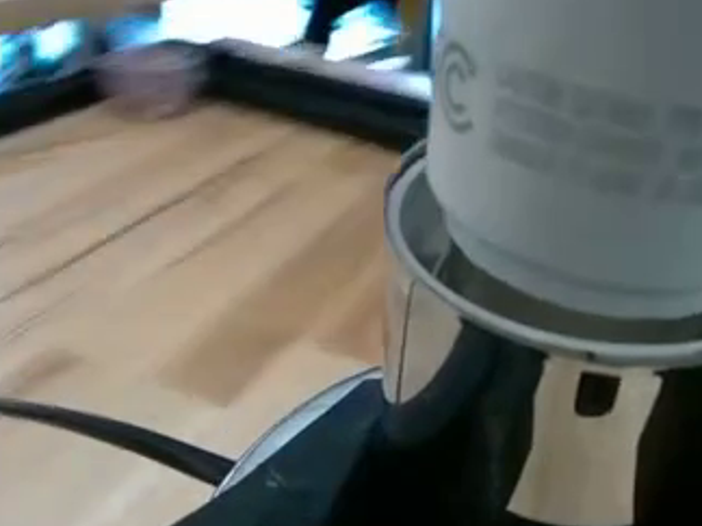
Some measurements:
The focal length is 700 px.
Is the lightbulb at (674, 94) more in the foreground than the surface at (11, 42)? yes
